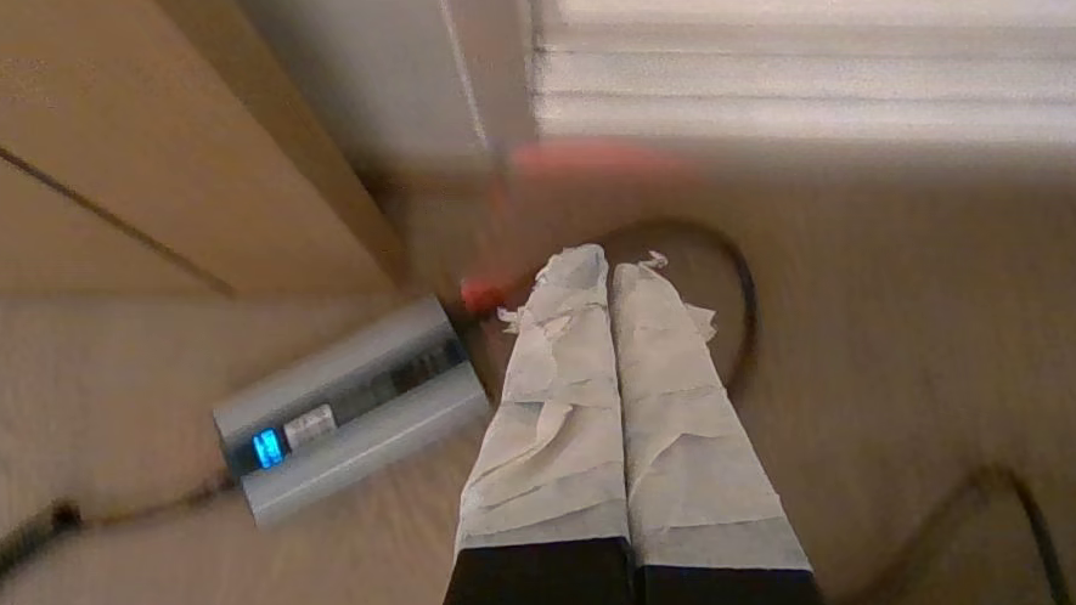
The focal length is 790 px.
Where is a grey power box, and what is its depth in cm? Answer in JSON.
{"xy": [375, 396], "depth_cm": 67.6}
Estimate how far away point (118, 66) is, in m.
0.351
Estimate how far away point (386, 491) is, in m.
0.710
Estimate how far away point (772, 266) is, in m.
0.736
